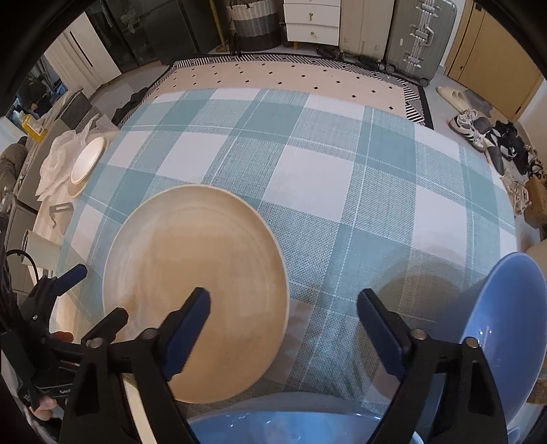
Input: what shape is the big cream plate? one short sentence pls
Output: It's round, though it looks like an oval from this angle.
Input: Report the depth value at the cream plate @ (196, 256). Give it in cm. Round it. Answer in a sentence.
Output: Along the camera's viewing axis, the cream plate @ (196, 256) is 20 centimeters out.
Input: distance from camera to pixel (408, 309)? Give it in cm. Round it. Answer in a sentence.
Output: The distance between the lens and pixel (408, 309) is 17 centimeters.
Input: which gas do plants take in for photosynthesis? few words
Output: Carbon dioxide
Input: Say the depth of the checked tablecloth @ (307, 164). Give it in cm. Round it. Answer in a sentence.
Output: In camera coordinates, the checked tablecloth @ (307, 164) has a depth of 22 centimeters.
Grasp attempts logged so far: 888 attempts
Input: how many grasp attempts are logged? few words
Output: 888 attempts
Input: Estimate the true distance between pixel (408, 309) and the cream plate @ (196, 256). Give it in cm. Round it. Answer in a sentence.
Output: The estimated distance from the cream plate @ (196, 256) to pixel (408, 309) is 22 centimeters.
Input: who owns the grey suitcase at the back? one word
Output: Unknown
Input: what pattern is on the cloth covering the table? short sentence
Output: It has a check pattern of blue-green and white squares.
